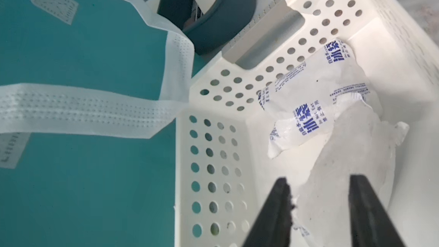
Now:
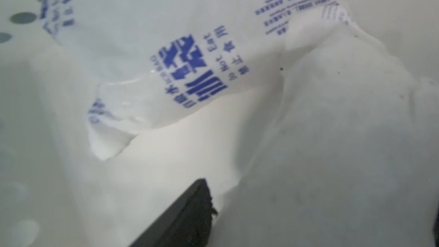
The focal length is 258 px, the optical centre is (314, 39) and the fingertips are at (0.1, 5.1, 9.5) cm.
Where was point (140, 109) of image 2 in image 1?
[287, 133]
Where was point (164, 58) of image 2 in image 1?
[297, 111]
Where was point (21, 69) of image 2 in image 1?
[242, 123]
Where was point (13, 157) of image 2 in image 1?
[239, 156]
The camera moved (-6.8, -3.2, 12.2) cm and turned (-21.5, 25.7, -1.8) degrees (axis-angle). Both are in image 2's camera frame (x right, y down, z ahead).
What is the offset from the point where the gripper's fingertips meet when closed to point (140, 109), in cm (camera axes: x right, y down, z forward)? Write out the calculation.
Match in image 1: (287, 133)
Lens distortion: small, but non-square pixels can throw off triangulation
Depth ≈ 8.6 cm
Right of the camera = (x - centre x) · depth / focal length = (140 - 314) · 8.6 / 258 = -5.8 cm
Down from the camera = (y - centre y) · depth / focal length = (109 - 39) · 8.6 / 258 = 2.3 cm
From the fingertips = (right, down, depth) - fingertips = (-5.8, 2.3, 8.6) - (0.1, 5.1, 9.5) = (-5.9, -2.8, -0.9) cm
Between the fingers? no
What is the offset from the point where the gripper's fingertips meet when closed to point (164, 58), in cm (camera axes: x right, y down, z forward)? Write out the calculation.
Match in image 1: (297, 111)
Lens distortion: small, but non-square pixels can throw off triangulation
Depth ≈ 8.4 cm
Right of the camera = (x - centre x) · depth / focal length = (164 - 314) · 8.4 / 258 = -4.9 cm
Down from the camera = (y - centre y) · depth / focal length = (58 - 39) · 8.4 / 258 = 0.6 cm
From the fingertips = (right, down, depth) - fingertips = (-4.9, 0.6, 8.4) - (0.1, 5.1, 9.5) = (-5.0, -4.5, -1.1) cm
Between the fingers? no
